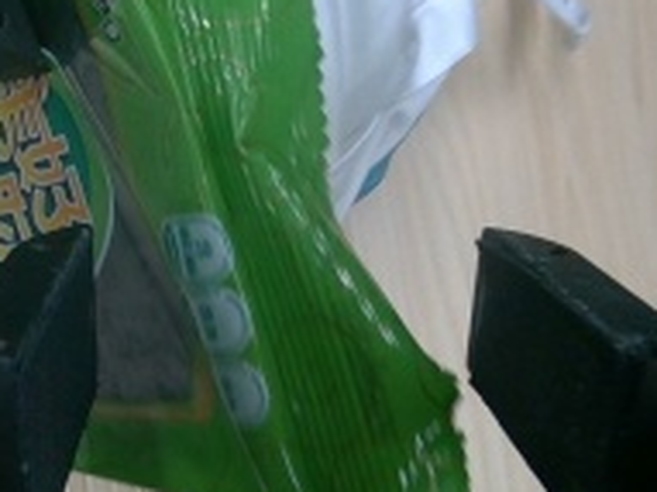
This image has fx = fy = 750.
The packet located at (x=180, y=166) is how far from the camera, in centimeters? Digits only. 11.1
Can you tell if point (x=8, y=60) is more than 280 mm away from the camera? No.
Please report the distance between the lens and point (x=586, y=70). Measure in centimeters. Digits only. 43.1
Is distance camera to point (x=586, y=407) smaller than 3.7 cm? No.
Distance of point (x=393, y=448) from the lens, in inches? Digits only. 4.6
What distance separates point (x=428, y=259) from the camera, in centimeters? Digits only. 38.4
